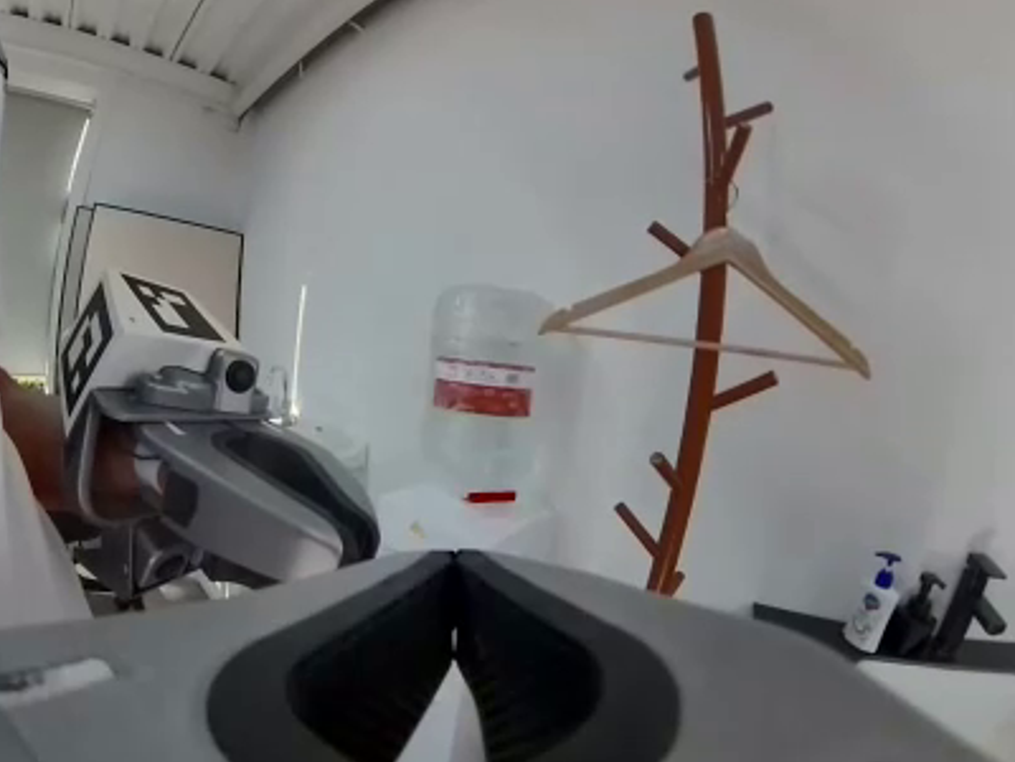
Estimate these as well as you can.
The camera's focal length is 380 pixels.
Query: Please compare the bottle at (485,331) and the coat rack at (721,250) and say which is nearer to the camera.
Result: the coat rack
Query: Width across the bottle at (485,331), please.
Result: 8.0 inches
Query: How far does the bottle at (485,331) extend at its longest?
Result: 17.2 inches
